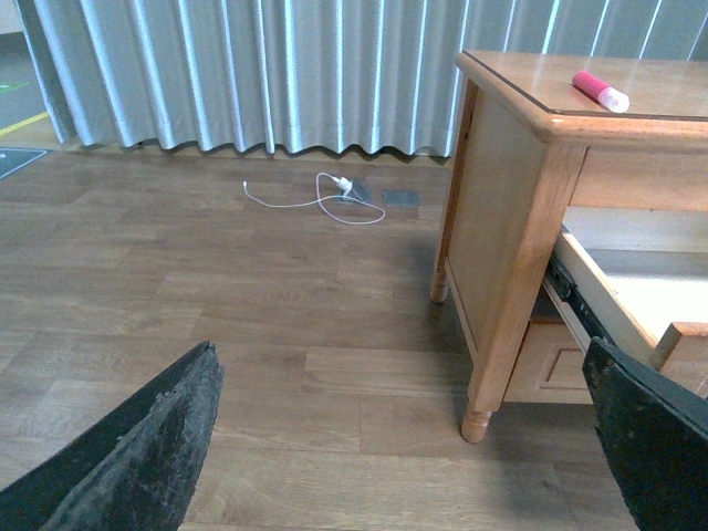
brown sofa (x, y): not in view
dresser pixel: (498, 221)
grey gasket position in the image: no grey gasket in view
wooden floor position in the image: (221, 310)
